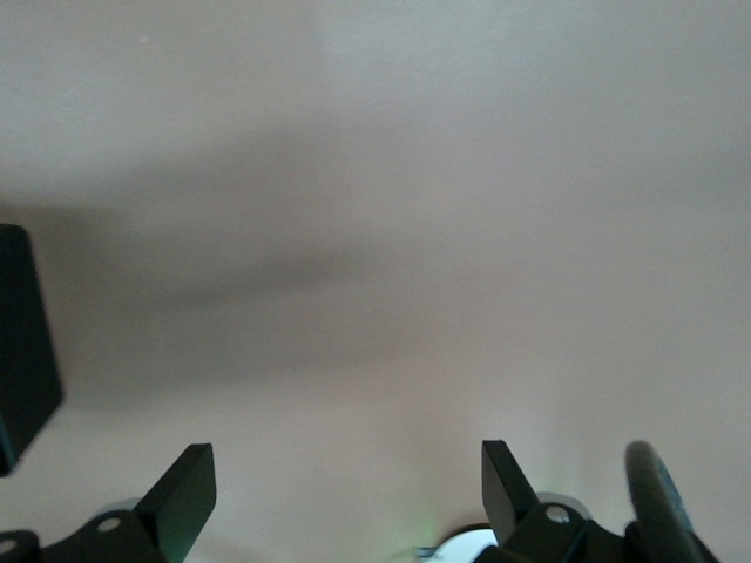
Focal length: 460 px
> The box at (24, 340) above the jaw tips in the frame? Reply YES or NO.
YES
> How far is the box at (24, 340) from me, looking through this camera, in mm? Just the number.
449
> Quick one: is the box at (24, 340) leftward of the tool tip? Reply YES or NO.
YES
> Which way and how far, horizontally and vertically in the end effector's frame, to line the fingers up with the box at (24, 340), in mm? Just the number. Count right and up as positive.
[-341, -31]
